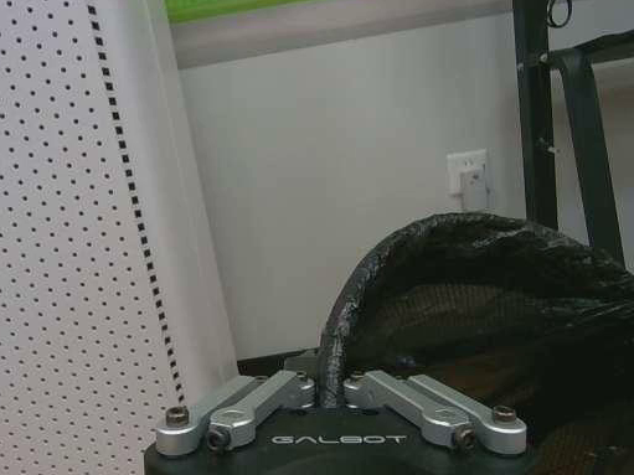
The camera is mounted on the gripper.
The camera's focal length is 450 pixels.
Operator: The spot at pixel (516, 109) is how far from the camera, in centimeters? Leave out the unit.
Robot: 84.8
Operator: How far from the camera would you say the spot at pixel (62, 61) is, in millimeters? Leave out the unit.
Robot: 357
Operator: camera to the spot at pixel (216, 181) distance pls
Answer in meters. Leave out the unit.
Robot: 0.824
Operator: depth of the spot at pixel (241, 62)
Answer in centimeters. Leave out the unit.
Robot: 78.7
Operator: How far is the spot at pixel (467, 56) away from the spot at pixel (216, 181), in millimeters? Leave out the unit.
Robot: 499
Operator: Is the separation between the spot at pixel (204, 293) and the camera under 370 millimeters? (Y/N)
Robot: N.
